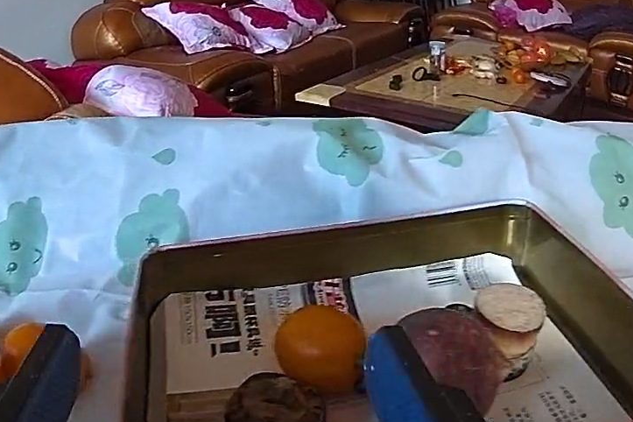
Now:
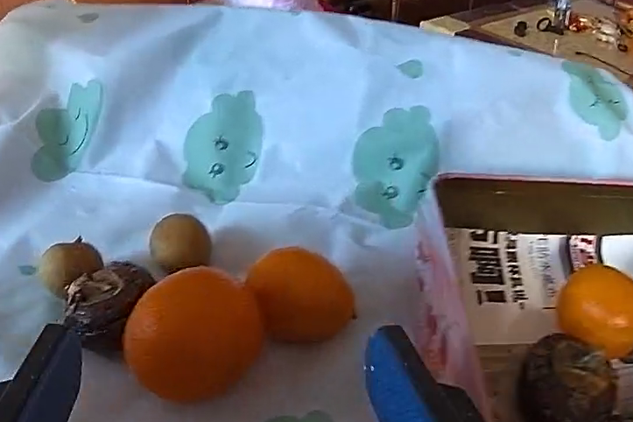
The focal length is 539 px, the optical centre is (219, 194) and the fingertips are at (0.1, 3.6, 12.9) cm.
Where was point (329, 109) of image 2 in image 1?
[97, 203]
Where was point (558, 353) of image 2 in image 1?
[249, 390]
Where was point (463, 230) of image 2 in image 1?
[197, 293]
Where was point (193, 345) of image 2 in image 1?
out of view
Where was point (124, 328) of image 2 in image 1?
out of view
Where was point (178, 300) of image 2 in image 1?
out of view
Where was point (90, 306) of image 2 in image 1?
out of view
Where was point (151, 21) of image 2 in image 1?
out of view
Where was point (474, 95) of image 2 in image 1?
[220, 170]
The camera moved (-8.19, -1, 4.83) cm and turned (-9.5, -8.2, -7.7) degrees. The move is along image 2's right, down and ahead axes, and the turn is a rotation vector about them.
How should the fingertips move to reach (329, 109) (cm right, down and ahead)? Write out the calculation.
Match in image 1: (97, 203)
Lens distortion: small
Without the rotation = (97, 203) rotated by (9.5, 8.2, 7.7) degrees = (181, 103)
Parallax in x = 181 - 329 = -148 px
Pixels from centre = 181 - 219 = -38 px
Depth = (focal length * move right - pixels from centre * move ahead) / parallax = (539 * (-8.19) - (-38) * 4.83) / (-148) = (-4414.41 - (-183.54)) / (-148) = -4230.87 / (-148) = 28.6 cm
Right of the camera ~ 6.0 cm
Down from the camera ~ -4.6 cm
From the fingertips = (right, down, depth) - fingertips = (6.0, -4.6, 28.6) - (0.1, 3.6, 12.9) = (5.9, -8.2, 15.7) cm
Would closing now pinch that exact spot? no
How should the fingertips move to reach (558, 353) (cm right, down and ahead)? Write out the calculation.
Match in image 1: (249, 390)
Lens distortion: too large to triangulate
Estimated depth ~ 14.9 cm
Right of the camera ~ 11.3 cm
Down from the camera ~ 5.3 cm
From the fingertips = (right, down, depth) - fingertips = (11.3, 5.3, 14.9) - (0.1, 3.6, 12.9) = (11.2, 1.7, 2.0) cm
Would closing now pinch that exact spot? no
